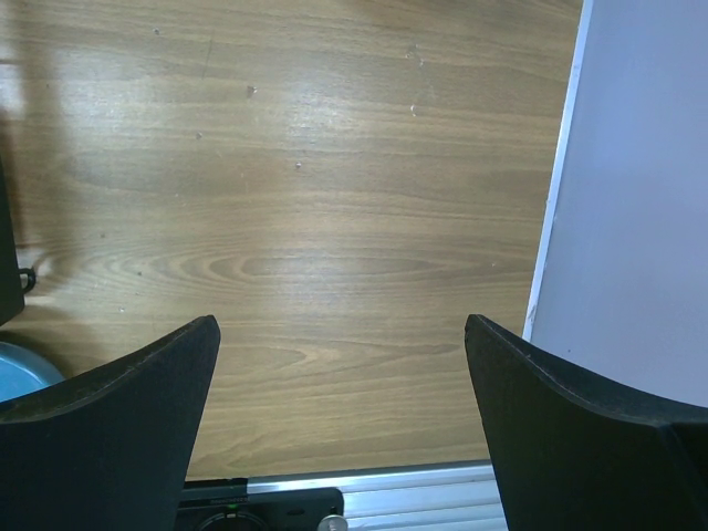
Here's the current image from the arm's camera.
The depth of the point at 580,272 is 0.371 m.
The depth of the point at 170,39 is 0.281 m.
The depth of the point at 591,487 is 0.070 m.
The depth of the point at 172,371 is 0.112 m.
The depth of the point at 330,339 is 0.360 m.
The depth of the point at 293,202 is 0.325 m.
